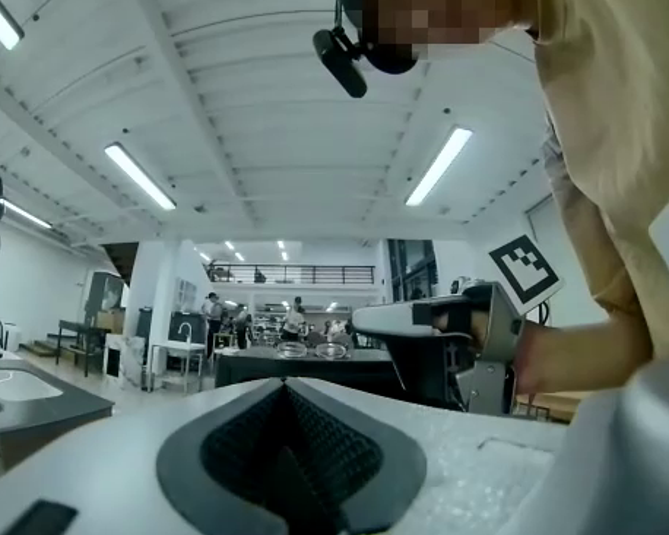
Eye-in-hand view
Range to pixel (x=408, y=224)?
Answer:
That's 11.9 feet.
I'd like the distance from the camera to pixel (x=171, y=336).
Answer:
About 9.1 feet from the camera.
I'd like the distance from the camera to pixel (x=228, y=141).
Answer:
The camera is 5.9 feet from pixel (x=228, y=141).
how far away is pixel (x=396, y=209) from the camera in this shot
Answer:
I'd say 11.4 feet.
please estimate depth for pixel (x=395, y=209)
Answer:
I'd say 11.4 feet.
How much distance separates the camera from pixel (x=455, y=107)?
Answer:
Roughly 6.3 feet.
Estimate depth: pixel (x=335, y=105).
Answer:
5.5 feet.
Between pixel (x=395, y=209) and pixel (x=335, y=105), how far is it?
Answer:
That's roughly 6.8 feet.
